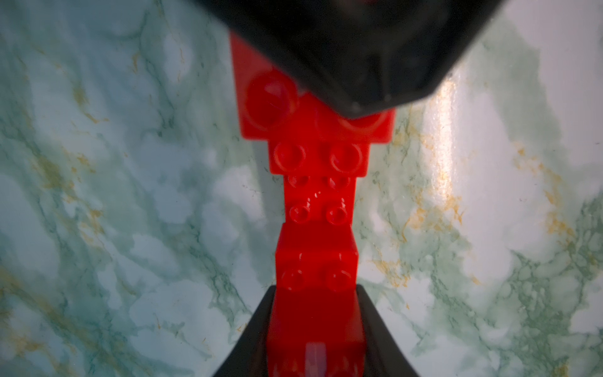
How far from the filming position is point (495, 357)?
172mm

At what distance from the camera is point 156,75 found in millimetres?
117

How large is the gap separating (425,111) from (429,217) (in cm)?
6.3

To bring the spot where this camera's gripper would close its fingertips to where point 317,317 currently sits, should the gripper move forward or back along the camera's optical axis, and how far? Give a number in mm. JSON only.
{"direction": "back", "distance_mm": 28}

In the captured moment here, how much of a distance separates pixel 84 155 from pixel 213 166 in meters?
0.083

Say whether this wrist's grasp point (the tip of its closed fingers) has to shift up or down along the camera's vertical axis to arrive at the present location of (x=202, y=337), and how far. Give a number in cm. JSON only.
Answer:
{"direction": "down", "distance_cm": 7.8}

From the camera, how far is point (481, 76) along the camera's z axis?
0.361 feet

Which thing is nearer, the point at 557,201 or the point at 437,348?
the point at 557,201

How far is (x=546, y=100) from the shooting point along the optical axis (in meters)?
0.112

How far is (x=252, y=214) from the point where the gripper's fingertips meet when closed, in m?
0.067

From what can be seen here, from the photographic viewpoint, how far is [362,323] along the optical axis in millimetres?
65

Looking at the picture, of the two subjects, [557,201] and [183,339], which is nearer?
[557,201]

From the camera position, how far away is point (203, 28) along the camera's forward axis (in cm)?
10.9

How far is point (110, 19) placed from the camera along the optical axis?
0.360 feet

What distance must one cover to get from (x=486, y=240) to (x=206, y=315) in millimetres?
215

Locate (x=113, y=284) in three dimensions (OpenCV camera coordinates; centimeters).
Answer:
(-15.6, 7.9, 16.6)

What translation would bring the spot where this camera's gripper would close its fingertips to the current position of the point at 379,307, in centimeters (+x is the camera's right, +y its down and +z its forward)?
(5.2, 4.2, 6.6)

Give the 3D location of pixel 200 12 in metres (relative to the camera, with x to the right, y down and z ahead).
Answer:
(-0.057, -0.078, 0.107)

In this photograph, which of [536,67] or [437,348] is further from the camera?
[437,348]

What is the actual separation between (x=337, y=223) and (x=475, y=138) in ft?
0.327

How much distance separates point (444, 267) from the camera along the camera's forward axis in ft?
0.484

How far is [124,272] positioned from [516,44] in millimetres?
285

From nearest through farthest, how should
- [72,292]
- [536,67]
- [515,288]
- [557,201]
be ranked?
[536,67], [557,201], [515,288], [72,292]

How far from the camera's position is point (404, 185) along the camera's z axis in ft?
0.428

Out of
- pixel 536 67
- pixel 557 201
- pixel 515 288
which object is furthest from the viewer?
pixel 515 288

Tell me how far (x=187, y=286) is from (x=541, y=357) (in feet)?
0.941

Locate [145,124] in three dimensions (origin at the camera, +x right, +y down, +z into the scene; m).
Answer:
(-0.099, -0.030, 0.126)
